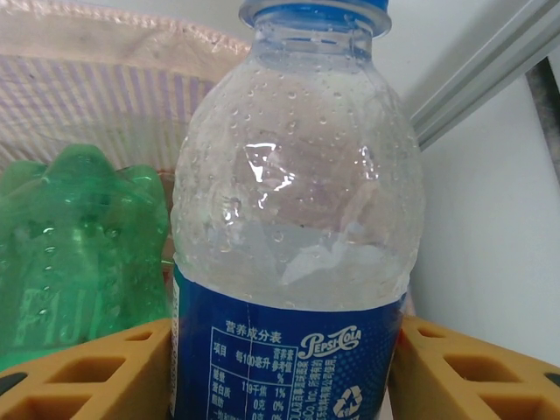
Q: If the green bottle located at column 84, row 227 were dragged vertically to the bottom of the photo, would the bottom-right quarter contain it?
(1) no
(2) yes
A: (1) no
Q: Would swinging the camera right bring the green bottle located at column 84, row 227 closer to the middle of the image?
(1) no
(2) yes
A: (1) no
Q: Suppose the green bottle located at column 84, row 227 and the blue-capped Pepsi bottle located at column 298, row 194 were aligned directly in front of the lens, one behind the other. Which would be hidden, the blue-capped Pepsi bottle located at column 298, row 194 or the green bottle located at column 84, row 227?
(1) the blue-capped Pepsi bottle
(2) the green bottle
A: (2) the green bottle
